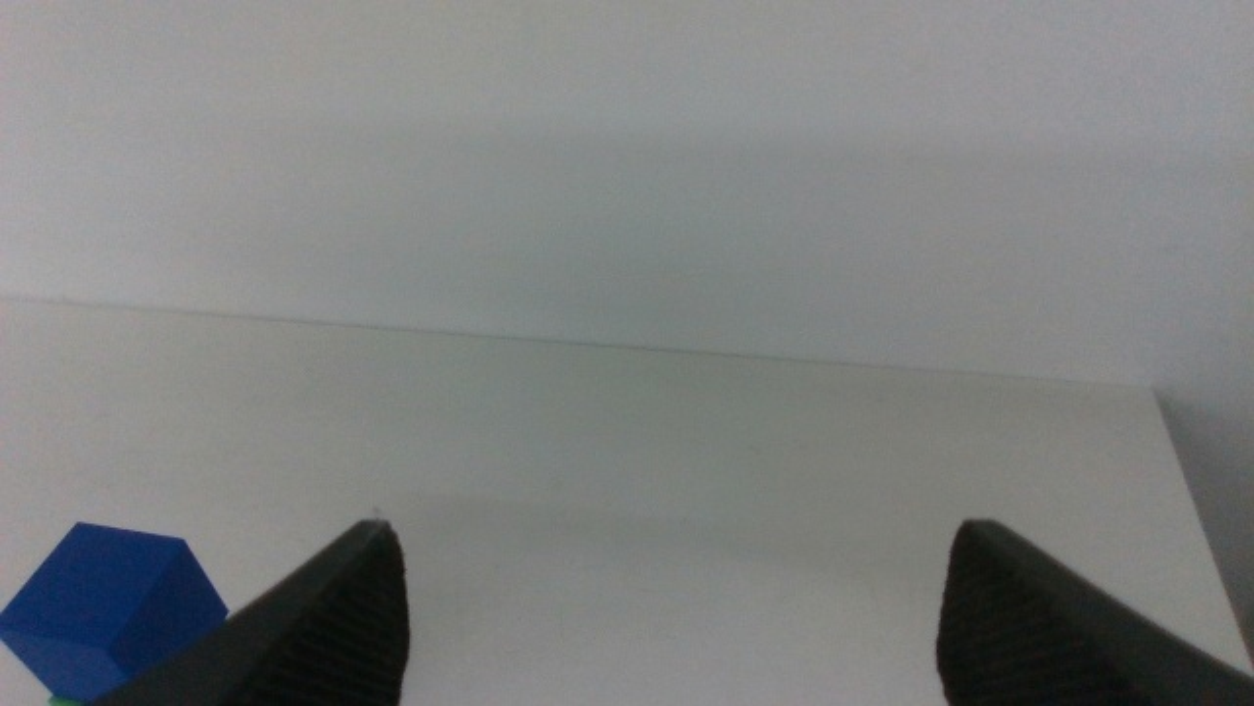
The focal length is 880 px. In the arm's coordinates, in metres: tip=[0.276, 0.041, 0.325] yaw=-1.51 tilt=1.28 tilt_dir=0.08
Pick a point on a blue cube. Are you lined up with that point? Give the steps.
Blue cube: at (108, 608)
Where the gripper would land if lowered straight down: below the picture
Offset right in the picture ~ -0.204 m
Offset up in the picture ~ 0.127 m
Picture right, in the arm's axes = (cos(yaw), sin(yaw)) = (cos(-1.51), sin(-1.51)) = (0.061, -0.998)
Picture up, in the arm's axes = (-sin(yaw), cos(yaw)) = (0.998, 0.061)
Move = offset right * picture right + offset up * picture up = -0.204 * (0.061, -0.998) + 0.127 * (0.998, 0.061) = (0.114, 0.211) m
Goal = tip + move = (0.276, 0.041) + (0.114, 0.211) = (0.390, 0.252) m
Distance to move = sqrt(0.114**2 + 0.211**2) = 0.240 m
Lined up (within 0.02 m)? 0.240 >= 0.02, so no
